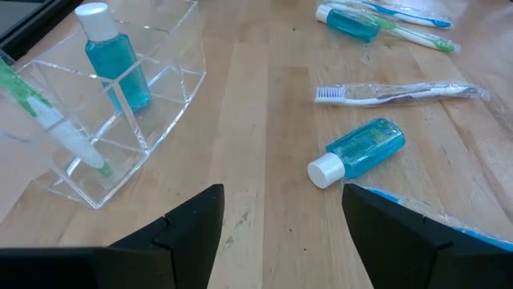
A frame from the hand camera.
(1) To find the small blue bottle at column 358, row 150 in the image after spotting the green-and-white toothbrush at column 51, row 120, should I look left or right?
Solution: right
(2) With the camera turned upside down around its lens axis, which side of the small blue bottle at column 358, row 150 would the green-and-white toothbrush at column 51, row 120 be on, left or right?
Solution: right
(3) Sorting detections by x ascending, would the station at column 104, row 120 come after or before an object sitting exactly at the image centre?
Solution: before
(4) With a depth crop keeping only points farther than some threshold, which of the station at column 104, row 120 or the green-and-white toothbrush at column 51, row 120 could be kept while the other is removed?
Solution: the station
